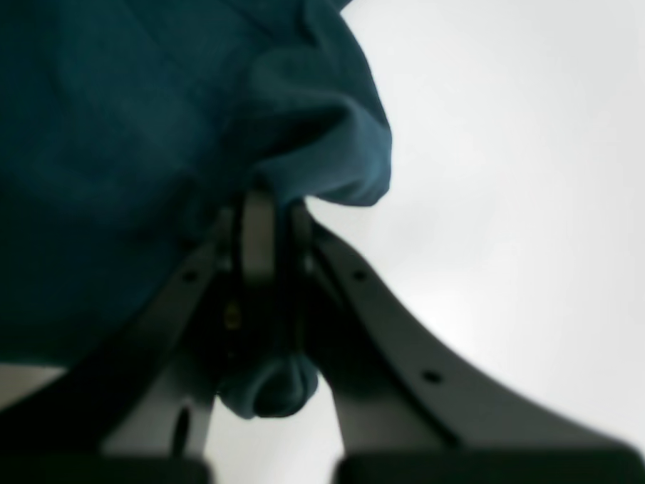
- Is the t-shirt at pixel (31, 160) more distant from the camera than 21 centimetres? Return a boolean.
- False
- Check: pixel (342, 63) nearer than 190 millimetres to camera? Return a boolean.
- True
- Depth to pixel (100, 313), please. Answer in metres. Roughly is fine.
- From where the picture was taken, pixel (100, 313) is about 0.13 metres away.
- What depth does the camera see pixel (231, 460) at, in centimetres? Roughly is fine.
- The estimated depth of pixel (231, 460) from the camera is 17 centimetres.
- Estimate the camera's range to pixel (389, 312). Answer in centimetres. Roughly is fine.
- In camera coordinates, pixel (389, 312) has a depth of 7 centimetres.
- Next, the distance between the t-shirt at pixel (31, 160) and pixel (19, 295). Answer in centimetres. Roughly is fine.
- Measured in 3D, the distance from the t-shirt at pixel (31, 160) to pixel (19, 295) is 5 centimetres.
